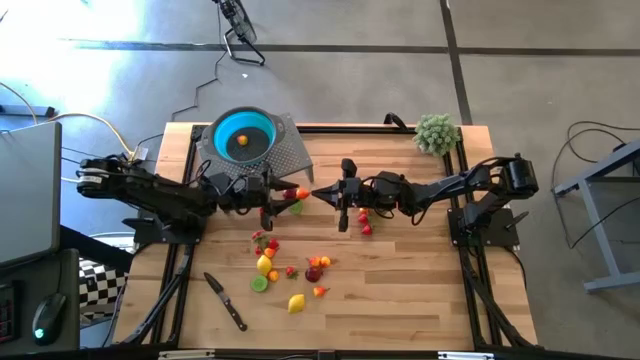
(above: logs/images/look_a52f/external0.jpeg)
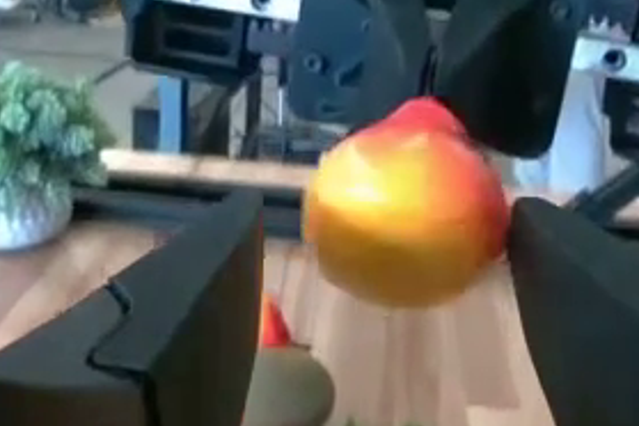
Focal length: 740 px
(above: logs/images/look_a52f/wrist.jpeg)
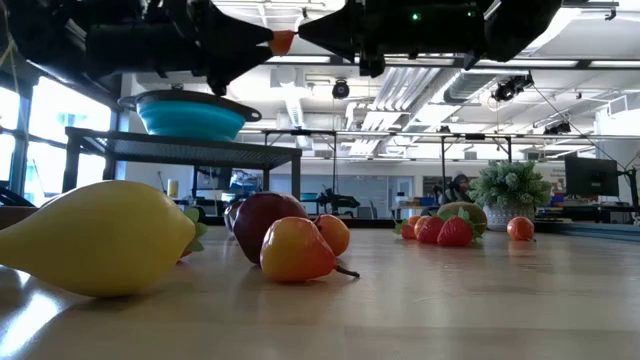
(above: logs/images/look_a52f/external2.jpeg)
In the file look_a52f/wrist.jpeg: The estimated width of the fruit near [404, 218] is 3.1 centimetres.
